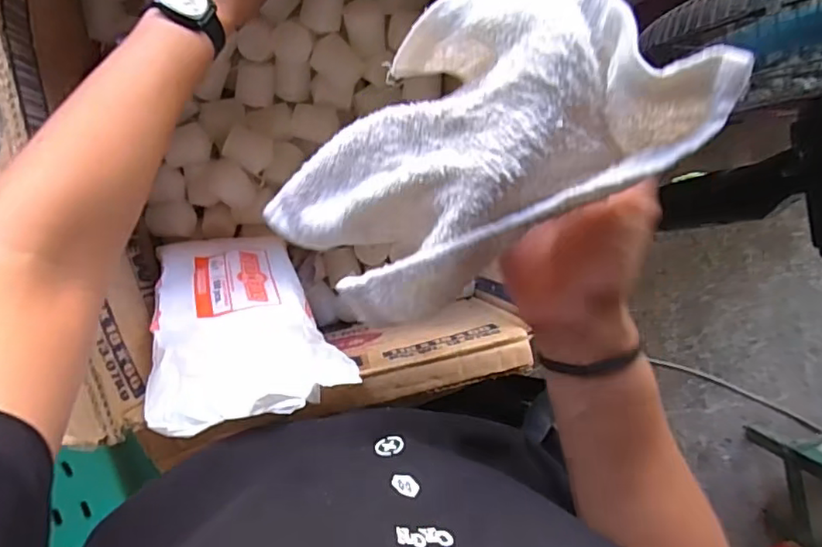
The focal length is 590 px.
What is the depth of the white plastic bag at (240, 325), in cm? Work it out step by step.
Endpoints: (148, 379), (361, 379)
Real size: about 18.4 cm
Size in pixels = 361 - 148 = 213 px
Distance = focal length * real size / size in pixels = 590 * 18.4 / 213 = 51.0 cm
